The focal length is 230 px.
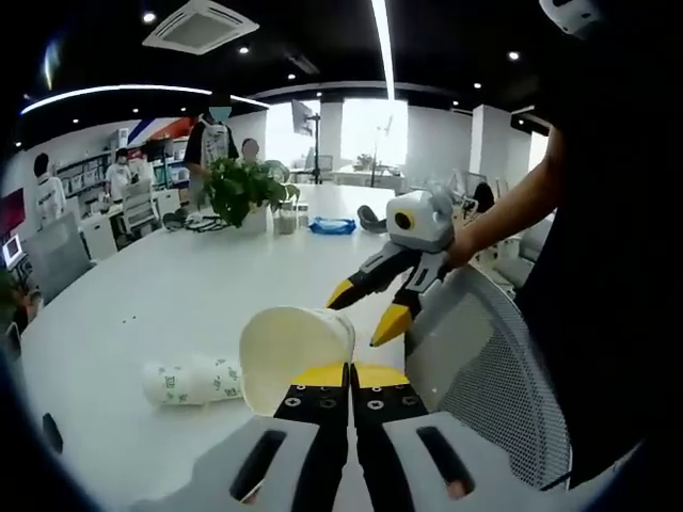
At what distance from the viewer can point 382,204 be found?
1376 mm

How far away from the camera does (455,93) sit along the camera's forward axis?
132.86 inches

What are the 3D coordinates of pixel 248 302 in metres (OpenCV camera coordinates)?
(-0.223, 0.105, 0.469)

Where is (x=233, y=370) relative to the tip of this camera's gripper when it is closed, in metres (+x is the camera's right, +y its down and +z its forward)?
(-0.148, 0.101, 0.119)

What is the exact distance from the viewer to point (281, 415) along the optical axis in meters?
0.061

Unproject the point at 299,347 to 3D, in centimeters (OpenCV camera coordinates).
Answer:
(-2.6, 4.9, 11.2)

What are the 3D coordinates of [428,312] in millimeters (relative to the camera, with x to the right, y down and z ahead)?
(148, 102, 384)

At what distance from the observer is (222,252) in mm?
688

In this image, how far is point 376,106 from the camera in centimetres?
474.9

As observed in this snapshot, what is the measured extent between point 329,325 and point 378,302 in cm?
39.9

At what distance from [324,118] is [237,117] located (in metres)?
2.644

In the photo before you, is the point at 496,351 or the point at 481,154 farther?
the point at 481,154

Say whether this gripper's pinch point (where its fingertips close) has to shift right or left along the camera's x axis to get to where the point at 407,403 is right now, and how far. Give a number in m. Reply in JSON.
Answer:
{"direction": "right", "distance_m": 0.025}

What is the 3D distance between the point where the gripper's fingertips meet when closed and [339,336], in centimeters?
1.7

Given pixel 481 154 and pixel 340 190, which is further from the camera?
pixel 481 154

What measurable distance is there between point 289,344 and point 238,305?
40.5 centimetres

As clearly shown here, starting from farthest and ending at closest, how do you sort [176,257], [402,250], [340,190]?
[340,190] > [176,257] > [402,250]

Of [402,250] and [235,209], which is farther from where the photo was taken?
[235,209]

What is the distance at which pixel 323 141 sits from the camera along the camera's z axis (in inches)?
211.09

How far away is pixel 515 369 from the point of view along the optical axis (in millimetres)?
181

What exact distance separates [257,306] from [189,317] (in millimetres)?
165

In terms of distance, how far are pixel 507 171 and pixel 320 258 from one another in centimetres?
522.7

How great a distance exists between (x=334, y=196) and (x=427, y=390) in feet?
4.601

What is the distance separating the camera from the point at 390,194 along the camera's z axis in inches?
67.32

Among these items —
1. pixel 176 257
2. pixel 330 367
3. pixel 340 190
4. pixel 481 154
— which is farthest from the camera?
pixel 481 154

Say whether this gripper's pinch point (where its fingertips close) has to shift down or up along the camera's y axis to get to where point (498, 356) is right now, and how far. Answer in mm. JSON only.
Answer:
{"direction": "down", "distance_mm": 79}

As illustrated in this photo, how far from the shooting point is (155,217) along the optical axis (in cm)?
212.9
